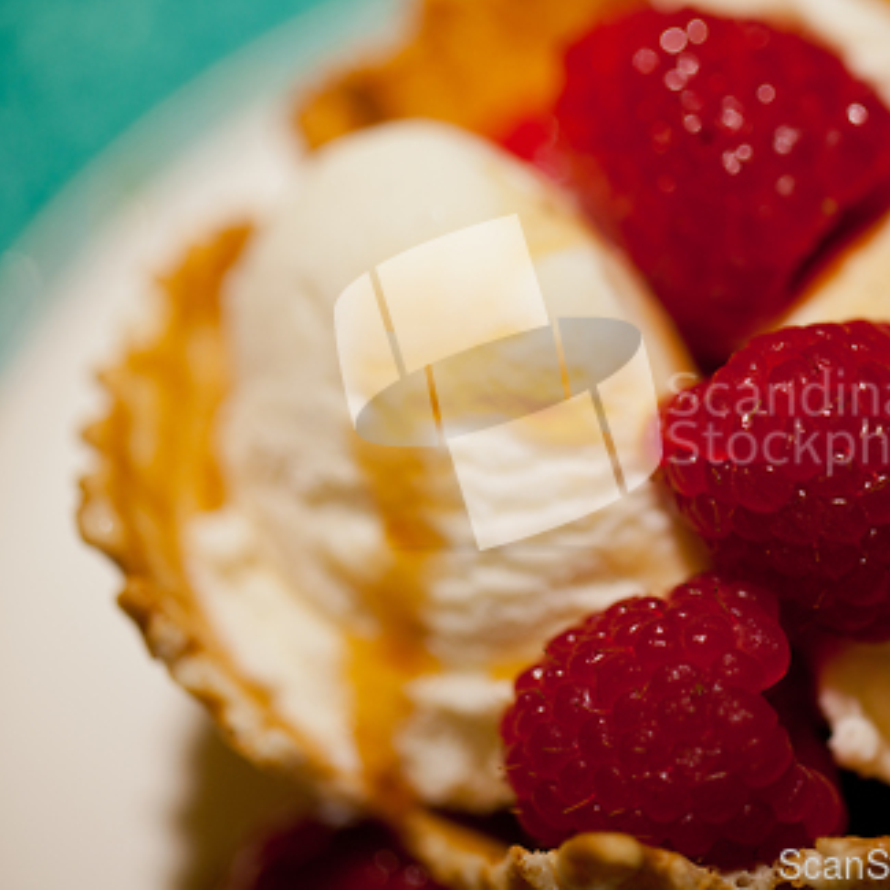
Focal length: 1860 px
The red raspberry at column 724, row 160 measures 2.3 centimeters across.
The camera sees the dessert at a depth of 13.1 centimeters.
